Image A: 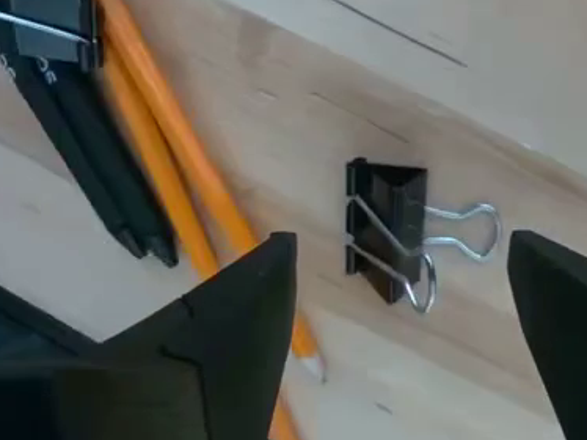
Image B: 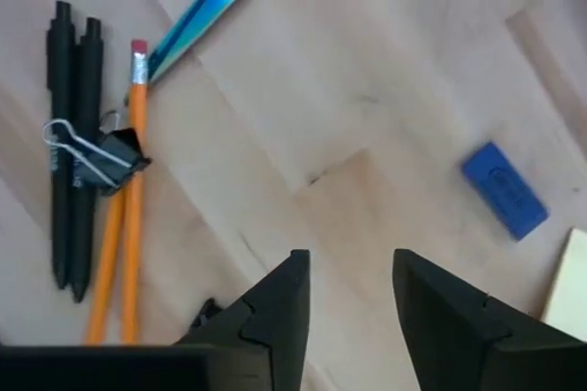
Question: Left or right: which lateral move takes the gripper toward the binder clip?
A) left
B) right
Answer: A

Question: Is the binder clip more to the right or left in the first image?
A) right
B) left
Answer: A

